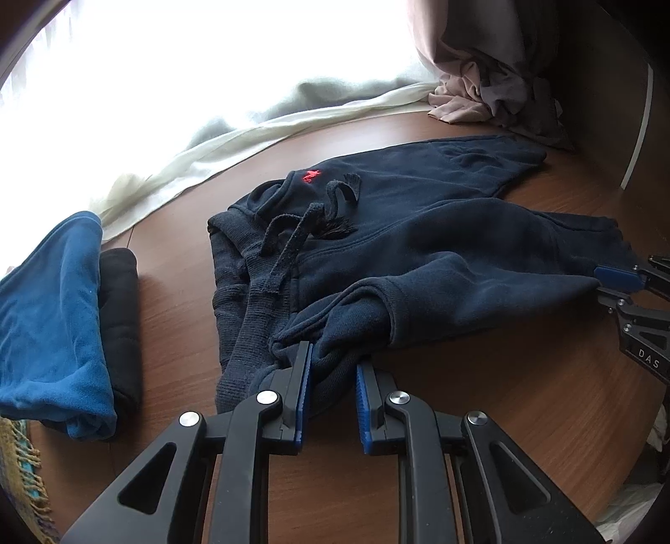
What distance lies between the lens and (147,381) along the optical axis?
0.545 feet

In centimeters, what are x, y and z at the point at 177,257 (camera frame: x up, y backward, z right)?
(2.9, -25.1, -17.5)

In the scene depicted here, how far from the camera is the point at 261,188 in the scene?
0.795ft

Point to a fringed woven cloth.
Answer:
[21,473]

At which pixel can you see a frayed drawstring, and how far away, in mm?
[292,242], 196 mm

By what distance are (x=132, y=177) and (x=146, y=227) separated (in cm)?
13.0

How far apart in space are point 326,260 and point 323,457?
0.449 ft

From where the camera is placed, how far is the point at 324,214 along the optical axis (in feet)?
0.702

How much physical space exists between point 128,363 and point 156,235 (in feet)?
0.658

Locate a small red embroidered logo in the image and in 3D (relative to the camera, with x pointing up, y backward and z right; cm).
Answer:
(311, 176), at (11.1, -25.1, -2.2)

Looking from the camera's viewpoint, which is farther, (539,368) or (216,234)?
(216,234)

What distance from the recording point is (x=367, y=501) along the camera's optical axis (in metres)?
0.108

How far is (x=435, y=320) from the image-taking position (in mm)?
110

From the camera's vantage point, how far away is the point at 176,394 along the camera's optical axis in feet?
0.523

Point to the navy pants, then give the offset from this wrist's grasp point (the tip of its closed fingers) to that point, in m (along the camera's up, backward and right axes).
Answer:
(418,234), offset (0.073, -0.059, 0.068)

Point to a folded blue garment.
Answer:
[55, 314]

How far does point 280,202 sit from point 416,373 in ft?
0.596

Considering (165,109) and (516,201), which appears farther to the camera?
(165,109)

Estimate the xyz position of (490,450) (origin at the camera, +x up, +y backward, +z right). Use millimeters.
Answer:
(-47, -51, 45)

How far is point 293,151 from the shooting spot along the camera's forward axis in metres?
0.366

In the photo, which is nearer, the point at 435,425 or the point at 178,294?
the point at 435,425

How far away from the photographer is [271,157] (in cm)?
36.2
